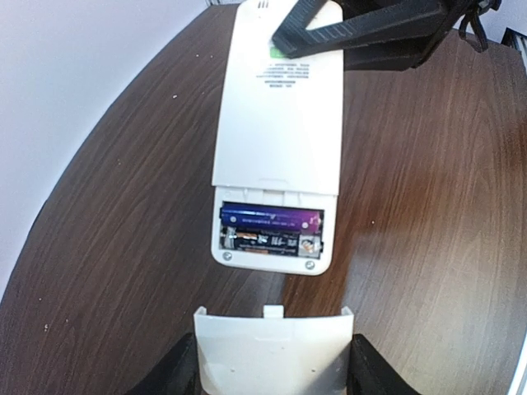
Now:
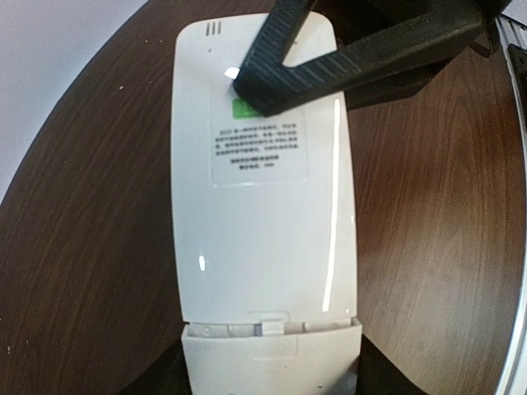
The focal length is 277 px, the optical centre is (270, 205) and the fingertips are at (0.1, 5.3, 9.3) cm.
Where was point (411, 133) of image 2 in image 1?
[437, 148]
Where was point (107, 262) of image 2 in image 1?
[158, 249]
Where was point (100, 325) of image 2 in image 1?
[145, 307]
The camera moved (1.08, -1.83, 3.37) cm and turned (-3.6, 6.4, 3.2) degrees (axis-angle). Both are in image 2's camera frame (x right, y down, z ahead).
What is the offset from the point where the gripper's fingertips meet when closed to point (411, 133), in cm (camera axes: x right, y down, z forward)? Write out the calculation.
Same point in image 1: (437, 148)
Lens distortion: too large to triangulate
Depth ≈ 25.1 cm
Right of the camera ≈ 14.3 cm
Down from the camera ≈ -7.3 cm
From the fingertips = (right, down, depth) − fingertips = (14.3, -7.3, 25.1) − (0.1, 5.3, 9.3) = (14.2, -12.6, 15.8) cm
Between the fingers? no
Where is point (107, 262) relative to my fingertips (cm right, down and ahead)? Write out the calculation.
Same point in image 1: (158, 249)
Lens distortion: too large to triangulate
Depth ≈ 24.9 cm
Right of the camera ≈ -16.8 cm
Down from the camera ≈ 5.8 cm
From the fingertips = (right, down, depth) − fingertips = (-16.8, 5.8, 24.9) − (0.1, 5.3, 9.3) = (-16.9, 0.5, 15.6) cm
Between the fingers? no
